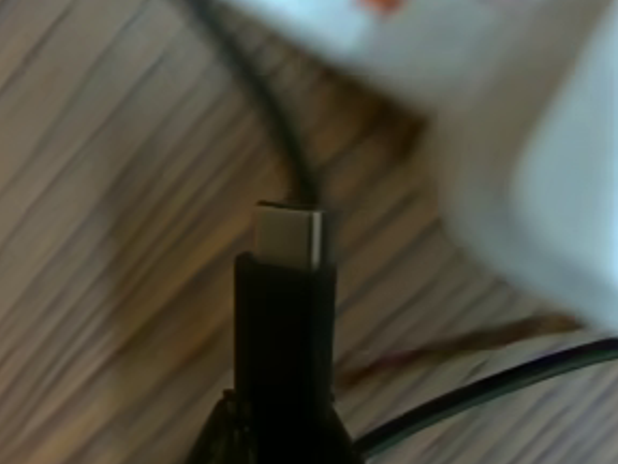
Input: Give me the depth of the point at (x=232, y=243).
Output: 154 mm
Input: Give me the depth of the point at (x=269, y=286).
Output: 85 mm
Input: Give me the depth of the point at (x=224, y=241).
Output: 154 mm
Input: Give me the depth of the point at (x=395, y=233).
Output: 156 mm
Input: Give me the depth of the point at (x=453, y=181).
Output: 104 mm
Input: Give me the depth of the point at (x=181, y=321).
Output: 157 mm
